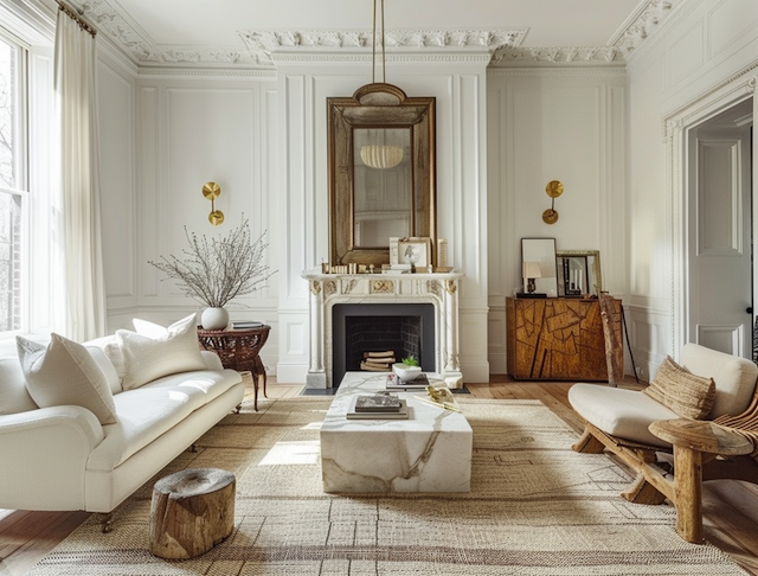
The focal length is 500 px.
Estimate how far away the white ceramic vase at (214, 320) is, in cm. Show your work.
Opposite edges: (200, 319), (229, 319)
Actual size ≈ 23.5 cm
Apparent size = 229 - 200 = 29 px
Distance from the camera = focal length · actual size / apparent size = 500 · 23.5 / 29 = 405.2 cm
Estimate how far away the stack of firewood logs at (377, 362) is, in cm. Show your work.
Opposite edges: (360, 361), (395, 360)
Actual size ≈ 35.2 cm
Apparent size = √((395 - 360)² + (361 - 360)²) = 35 px
Distance from the camera = focal length · actual size / apparent size = 500 · 35.2 / 35 = 502.9 cm
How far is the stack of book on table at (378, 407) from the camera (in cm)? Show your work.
Opposite edges: (347, 410), (408, 410)
Actual size ≈ 32.6 cm
Apparent size = 408 - 347 = 61 px
Distance from the camera = focal length · actual size / apparent size = 500 · 32.6 / 61 = 267.2 cm
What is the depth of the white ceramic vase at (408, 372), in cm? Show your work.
Opposite edges: (392, 367), (421, 373)
Actual size ≈ 20.0 cm
Apparent size = √((421 - 392)² + (373 - 367)²) = 30 px
Distance from the camera = focal length · actual size / apparent size = 500 · 20.0 / 30 = 333.3 cm
